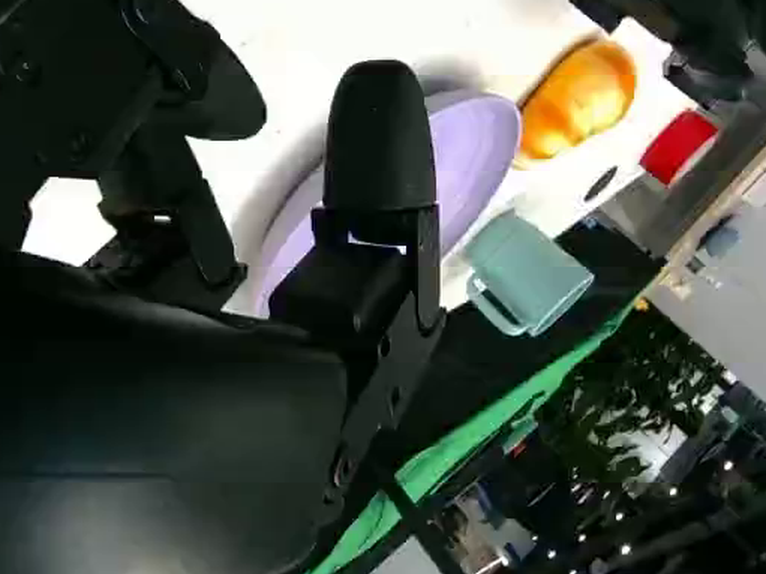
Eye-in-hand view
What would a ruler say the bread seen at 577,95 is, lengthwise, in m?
0.097 metres or so.
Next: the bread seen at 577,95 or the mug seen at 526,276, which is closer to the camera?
The bread, I think.
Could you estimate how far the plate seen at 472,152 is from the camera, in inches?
Looks like 15.0 inches.
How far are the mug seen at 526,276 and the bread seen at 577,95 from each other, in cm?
Approximately 19.0 centimetres.
